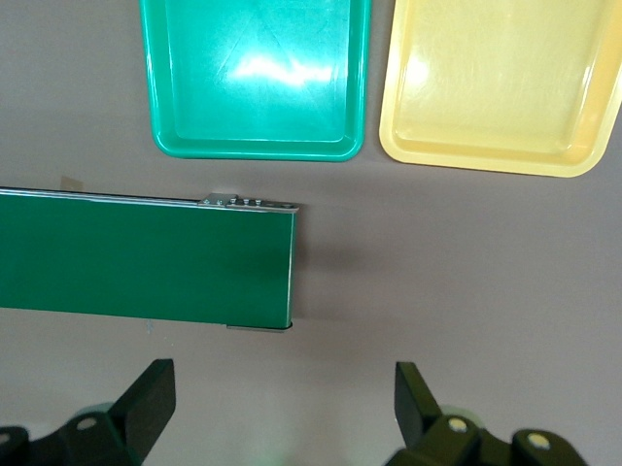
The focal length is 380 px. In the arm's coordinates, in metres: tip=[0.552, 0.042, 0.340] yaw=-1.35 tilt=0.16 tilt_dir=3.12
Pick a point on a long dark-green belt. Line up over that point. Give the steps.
Long dark-green belt: pixel (147, 257)
Going straight down, the gripper lands at: (312, 209)
Gap right in the image ≈ -0.195 m
Gap up in the image ≈ -0.043 m
Image right, in the arm's axes = (cos(yaw), sin(yaw)) = (cos(-1.35), sin(-1.35)) = (0.219, -0.976)
Image up, in the arm's axes = (-sin(yaw), cos(yaw)) = (0.976, 0.219)
Move = gap right * image right + gap up * image up = -0.195 * (0.219, -0.976) + (-0.043) * (0.976, 0.219) = (-0.085, 0.181) m
Goal = tip + move = (0.552, 0.042) + (-0.085, 0.181) = (0.467, 0.223) m
Length of the move = sqrt((-0.085)^2 + 0.181^2) = 0.200 m
Lined up to begin with (within 0.02 m)? 0.200 >= 0.02, so no
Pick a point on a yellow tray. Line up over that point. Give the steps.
Yellow tray: pixel (501, 83)
Going straight down, the gripper lands at: (312, 209)
Gap right in the image ≈ 0.224 m
Gap up in the image ≈ 0.152 m
Image right, in the arm's axes = (cos(yaw), sin(yaw)) = (cos(-1.35), sin(-1.35)) = (0.219, -0.976)
Image up, in the arm's axes = (-sin(yaw), cos(yaw)) = (0.976, 0.219)
Move = gap right * image right + gap up * image up = 0.224 * (0.219, -0.976) + 0.152 * (0.976, 0.219) = (0.197, -0.185) m
Goal = tip + move = (0.552, 0.042) + (0.197, -0.185) = (0.749, -0.143) m
Length of the move = sqrt(0.197^2 + (-0.185)^2) = 0.270 m
Lined up to begin with (within 0.02 m)? 0.270 >= 0.02, so no
